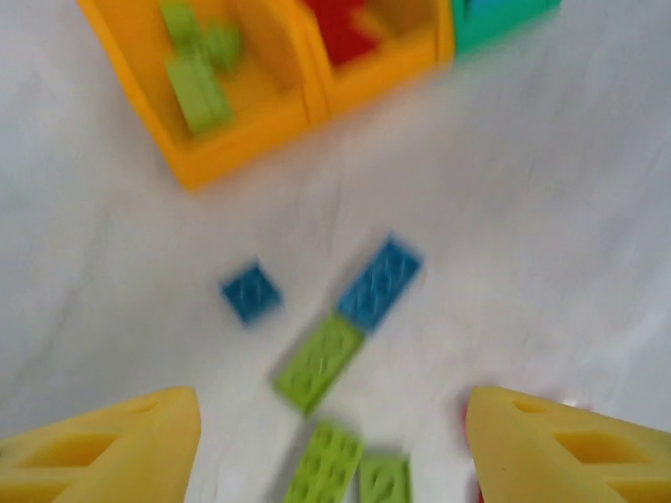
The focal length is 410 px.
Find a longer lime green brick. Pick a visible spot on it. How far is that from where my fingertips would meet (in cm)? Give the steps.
Where the fingertips would meet: pixel (333, 408), depth ≈ 9.3 cm
Longer lime green brick: pixel (383, 474), depth ≈ 24.9 cm
Forward = object depth - fingertip depth = 24.9 - 9.3 = 15.6 cm
Right of the fingertips ≈ 3.2 cm
Down from the fingertips ≈ 10.0 cm
Distance = sqrt(forward^2 + right^2 + down^2) = sqrt(15.6^2 + 3.2^2 + 10.0^2) = 18.8 cm
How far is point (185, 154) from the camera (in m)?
0.276
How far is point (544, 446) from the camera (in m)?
0.063
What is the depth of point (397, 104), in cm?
35.4
